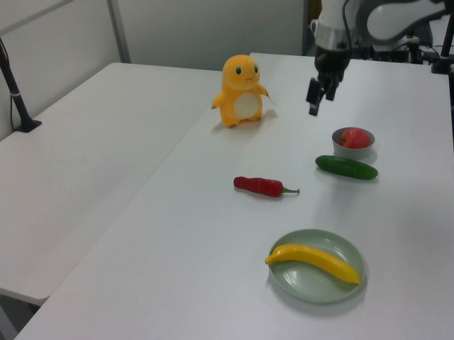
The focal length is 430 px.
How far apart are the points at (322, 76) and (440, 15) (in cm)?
28.0
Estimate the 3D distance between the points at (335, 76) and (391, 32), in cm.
23.0
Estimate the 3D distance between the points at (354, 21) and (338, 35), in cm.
4.4
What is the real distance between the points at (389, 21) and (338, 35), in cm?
14.3
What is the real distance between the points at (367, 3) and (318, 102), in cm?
26.3
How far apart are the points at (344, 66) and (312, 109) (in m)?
0.122
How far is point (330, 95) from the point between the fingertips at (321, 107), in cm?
4.6
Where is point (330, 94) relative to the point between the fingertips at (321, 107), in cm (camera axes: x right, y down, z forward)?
2.5, -3.5, 1.7
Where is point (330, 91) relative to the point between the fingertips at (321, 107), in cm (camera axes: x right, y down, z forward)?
2.4, -4.2, 1.3
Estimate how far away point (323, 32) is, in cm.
93.7
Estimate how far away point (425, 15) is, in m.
0.787
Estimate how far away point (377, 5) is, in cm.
79.4
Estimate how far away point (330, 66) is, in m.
0.979
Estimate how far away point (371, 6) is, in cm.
80.1
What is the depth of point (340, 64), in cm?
97.7
